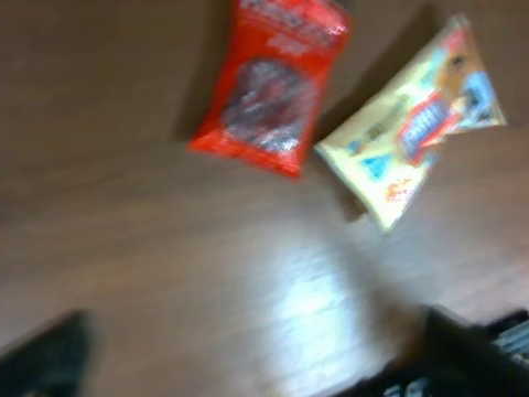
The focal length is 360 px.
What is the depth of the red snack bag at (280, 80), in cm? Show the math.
Physical span ≈ 8.8 cm
Endpoints: (225, 63), (320, 93)
Span in the image = √((320 − 225)² + (93 − 63)²) = 100 px
Depth = focal length × physical span / span in the image = 360 × 8.8 / 100 = 31.7 cm
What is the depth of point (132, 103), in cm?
30.1
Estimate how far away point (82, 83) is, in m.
0.28
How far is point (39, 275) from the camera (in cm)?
30.0
